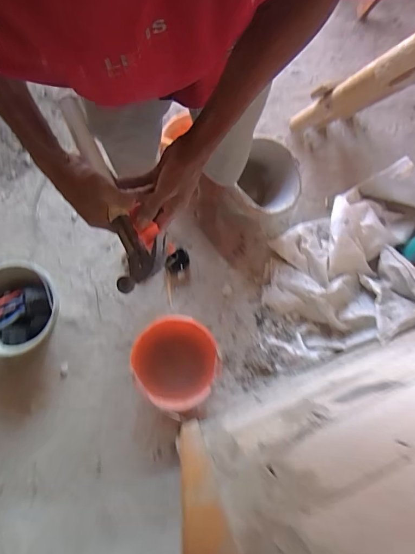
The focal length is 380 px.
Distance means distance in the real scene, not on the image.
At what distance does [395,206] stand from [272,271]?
52.4 centimetres

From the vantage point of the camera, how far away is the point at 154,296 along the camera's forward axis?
4.175 ft

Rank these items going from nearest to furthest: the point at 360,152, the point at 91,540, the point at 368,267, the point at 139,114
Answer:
the point at 139,114 → the point at 91,540 → the point at 368,267 → the point at 360,152

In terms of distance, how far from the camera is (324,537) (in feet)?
1.040

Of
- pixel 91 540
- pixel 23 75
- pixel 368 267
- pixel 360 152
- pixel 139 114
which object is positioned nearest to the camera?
pixel 23 75

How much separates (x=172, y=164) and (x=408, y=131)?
1415mm

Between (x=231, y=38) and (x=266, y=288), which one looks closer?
(x=231, y=38)

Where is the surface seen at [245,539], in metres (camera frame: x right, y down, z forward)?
(0.034, 0.236, 0.353)

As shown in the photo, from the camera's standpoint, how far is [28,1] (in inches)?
9.08

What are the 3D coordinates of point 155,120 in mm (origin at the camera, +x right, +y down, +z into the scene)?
(-111, -333, 780)

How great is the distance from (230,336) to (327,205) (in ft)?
1.996

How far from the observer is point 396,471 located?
1.212ft

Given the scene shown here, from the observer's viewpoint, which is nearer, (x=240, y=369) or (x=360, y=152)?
(x=240, y=369)

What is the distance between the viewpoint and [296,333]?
4.123 ft

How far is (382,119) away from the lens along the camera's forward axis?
1533 millimetres

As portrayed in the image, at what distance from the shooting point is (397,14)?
5.593 ft

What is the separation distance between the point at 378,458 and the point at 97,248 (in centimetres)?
109.3

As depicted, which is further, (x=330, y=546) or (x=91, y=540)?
(x=91, y=540)

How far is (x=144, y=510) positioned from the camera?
1.138 meters

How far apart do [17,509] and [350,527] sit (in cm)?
111.1

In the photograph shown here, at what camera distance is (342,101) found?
1.255 metres

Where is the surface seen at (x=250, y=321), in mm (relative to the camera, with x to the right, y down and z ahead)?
(143, 146, 1267)

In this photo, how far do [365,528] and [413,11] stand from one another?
2158 millimetres
